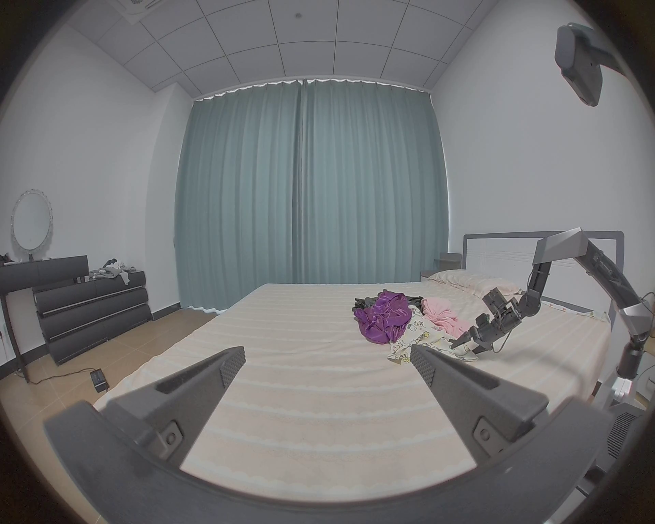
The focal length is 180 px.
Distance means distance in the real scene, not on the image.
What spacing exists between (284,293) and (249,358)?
78.6 cm

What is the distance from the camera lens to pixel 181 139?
160.4 centimetres

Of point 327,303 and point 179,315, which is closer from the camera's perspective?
point 327,303

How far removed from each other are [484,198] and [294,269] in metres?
1.989

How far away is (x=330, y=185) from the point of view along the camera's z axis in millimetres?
1737

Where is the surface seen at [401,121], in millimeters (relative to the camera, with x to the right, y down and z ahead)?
(890, -1680, 1673)

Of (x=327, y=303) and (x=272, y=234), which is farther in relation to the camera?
(x=272, y=234)

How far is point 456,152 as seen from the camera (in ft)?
4.848

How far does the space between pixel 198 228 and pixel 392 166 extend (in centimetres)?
231.4

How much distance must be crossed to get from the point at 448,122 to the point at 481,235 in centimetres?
139.4

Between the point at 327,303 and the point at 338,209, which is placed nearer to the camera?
the point at 327,303

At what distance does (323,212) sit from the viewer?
1.761m

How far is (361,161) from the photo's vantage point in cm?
172.1

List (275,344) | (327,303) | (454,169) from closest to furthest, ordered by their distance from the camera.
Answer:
(275,344) < (327,303) < (454,169)

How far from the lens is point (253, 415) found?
0.259 m

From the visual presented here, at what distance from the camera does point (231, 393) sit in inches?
12.21

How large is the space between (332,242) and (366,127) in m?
1.391

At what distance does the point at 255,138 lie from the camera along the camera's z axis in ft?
5.480

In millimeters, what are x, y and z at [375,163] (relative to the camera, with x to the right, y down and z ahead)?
(522, -1058, 1725)

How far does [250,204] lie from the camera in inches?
69.15

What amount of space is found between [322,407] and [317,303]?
0.713 m

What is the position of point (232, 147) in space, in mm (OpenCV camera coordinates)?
(-1091, -1329, 1677)

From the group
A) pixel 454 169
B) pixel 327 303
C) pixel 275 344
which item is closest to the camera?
pixel 275 344
